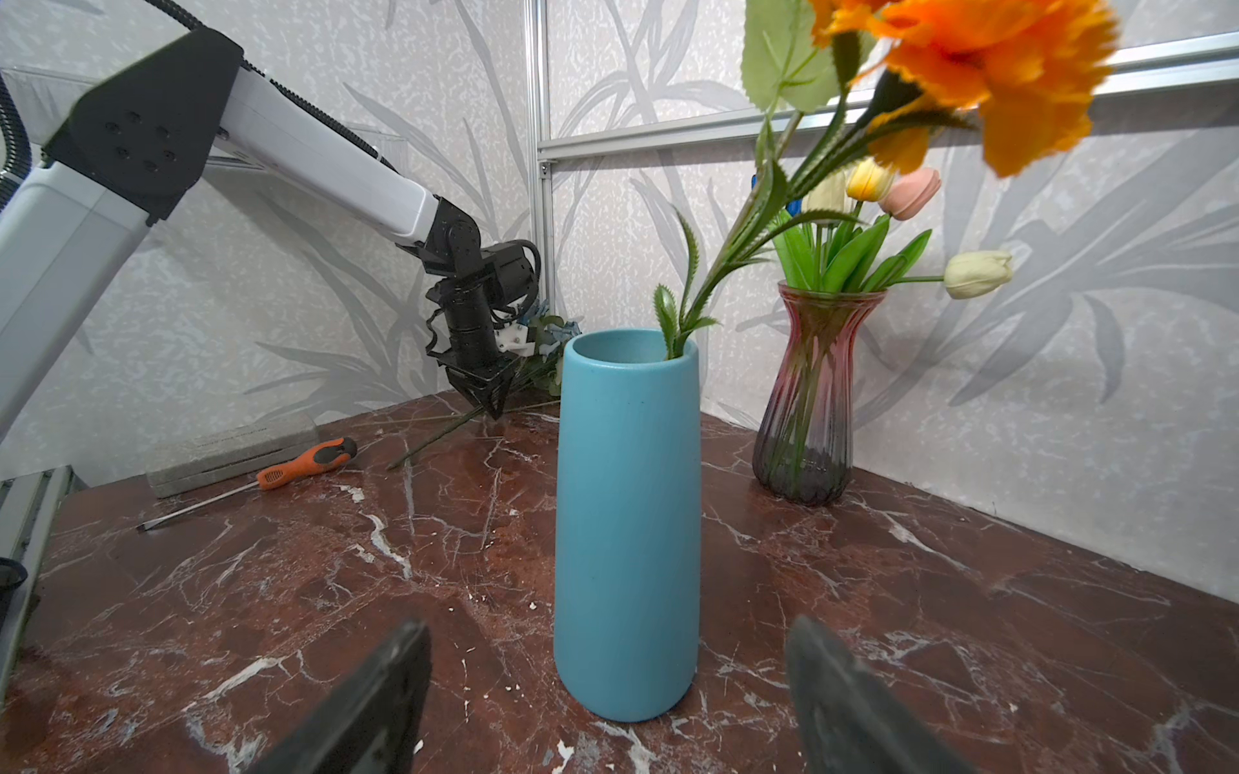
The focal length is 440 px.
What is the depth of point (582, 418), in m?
0.223
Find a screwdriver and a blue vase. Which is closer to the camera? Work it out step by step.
Screwdriver: pixel (329, 455), depth ~ 52.7 cm
Blue vase: pixel (630, 409), depth ~ 21.1 cm
Comparison: 21.1 < 52.7
Closer to the camera: blue vase
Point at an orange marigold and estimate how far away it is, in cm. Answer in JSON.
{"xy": [1004, 57], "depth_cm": 9.9}
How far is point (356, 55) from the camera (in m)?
0.646
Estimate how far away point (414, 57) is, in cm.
69.8
